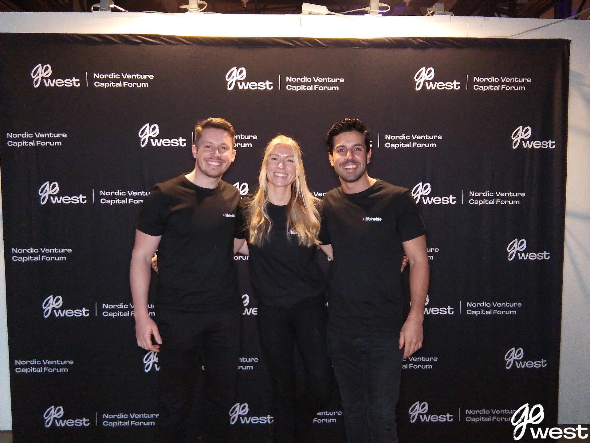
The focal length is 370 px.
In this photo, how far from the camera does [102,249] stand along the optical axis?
253cm

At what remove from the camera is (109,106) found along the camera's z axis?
2.49m

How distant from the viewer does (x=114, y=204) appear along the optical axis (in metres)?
2.52

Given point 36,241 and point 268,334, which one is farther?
point 36,241

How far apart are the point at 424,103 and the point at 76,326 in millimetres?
2840

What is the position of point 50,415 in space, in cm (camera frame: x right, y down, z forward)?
(-168, 133, 255)

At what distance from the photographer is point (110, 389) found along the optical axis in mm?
2561

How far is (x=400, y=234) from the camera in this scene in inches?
74.7

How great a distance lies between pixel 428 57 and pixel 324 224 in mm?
1467

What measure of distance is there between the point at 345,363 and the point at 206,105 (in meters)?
1.84

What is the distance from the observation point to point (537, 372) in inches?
102

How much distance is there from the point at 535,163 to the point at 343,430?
2.29 meters

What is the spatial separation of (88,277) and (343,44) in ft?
7.71

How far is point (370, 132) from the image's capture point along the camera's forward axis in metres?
2.53

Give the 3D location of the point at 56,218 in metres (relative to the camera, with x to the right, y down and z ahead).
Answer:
(-1.61, -0.02, 2.50)

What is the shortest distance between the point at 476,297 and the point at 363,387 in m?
1.19

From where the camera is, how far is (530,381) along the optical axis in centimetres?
261

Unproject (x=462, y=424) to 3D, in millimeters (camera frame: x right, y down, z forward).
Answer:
(1182, 1431, 2609)

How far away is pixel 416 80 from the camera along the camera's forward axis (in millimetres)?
2535

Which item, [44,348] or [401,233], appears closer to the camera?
[401,233]
